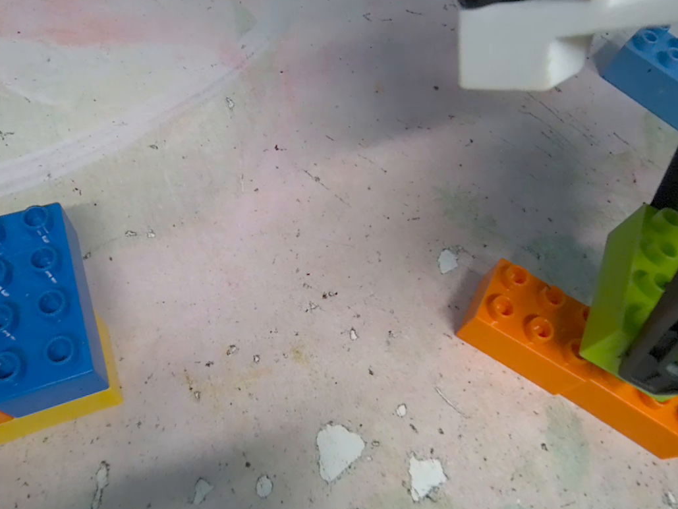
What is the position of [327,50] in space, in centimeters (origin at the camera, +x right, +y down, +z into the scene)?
(-0.9, -10.6, 27.2)

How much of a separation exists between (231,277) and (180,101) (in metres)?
0.101

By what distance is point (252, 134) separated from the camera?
23.3cm

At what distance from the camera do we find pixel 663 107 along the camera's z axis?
286mm

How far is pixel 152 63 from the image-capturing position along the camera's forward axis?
245mm

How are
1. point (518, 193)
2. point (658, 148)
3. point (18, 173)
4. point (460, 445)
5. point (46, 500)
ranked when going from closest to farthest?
1. point (46, 500)
2. point (460, 445)
3. point (18, 173)
4. point (518, 193)
5. point (658, 148)

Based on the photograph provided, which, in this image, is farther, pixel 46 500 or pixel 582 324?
pixel 582 324

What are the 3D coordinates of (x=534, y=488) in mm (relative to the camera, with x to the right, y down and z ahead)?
(75, 87, 174)

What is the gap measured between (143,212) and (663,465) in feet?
0.801

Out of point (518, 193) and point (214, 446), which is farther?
point (518, 193)

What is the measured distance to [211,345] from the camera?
17.6 cm

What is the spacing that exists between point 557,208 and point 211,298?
7.03 inches

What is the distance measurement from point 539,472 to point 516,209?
0.119 metres

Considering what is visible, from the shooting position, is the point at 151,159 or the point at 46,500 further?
the point at 151,159

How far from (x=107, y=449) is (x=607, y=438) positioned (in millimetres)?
201

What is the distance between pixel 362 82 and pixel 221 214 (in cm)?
11.3

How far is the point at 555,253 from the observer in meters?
0.231

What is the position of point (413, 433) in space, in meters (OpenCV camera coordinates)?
(0.029, 0.068, 0.175)

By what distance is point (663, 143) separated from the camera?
0.282 m

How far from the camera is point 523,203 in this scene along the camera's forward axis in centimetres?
24.3

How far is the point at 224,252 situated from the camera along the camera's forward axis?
19.8 cm

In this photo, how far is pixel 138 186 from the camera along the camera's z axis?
206 mm

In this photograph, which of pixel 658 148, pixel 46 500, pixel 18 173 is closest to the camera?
pixel 46 500
